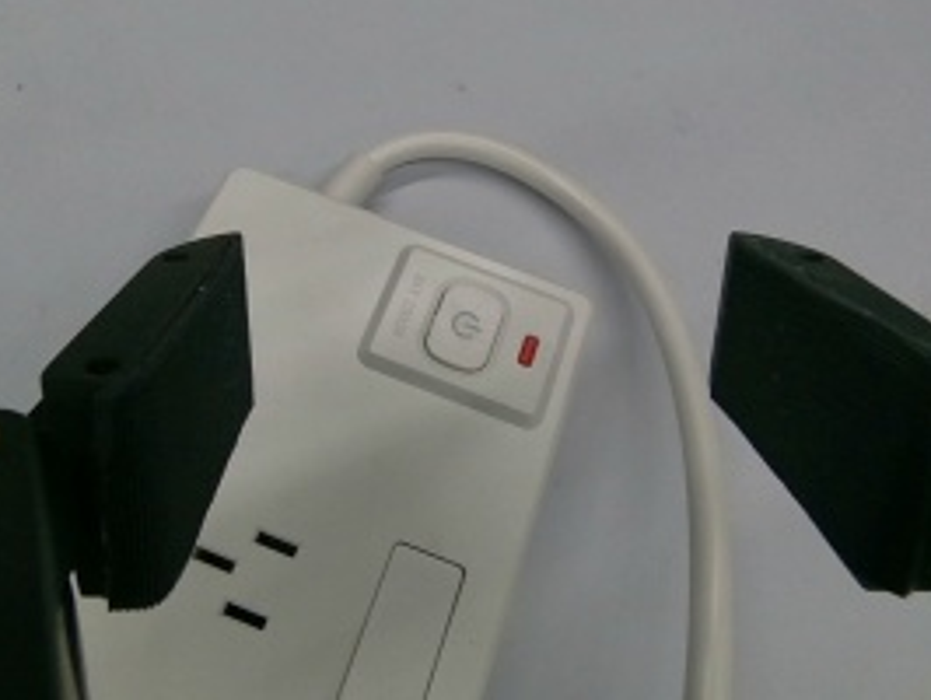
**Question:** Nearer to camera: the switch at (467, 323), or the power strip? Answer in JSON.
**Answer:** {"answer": "power strip"}

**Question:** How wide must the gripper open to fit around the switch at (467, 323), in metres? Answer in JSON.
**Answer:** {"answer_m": 0.013}

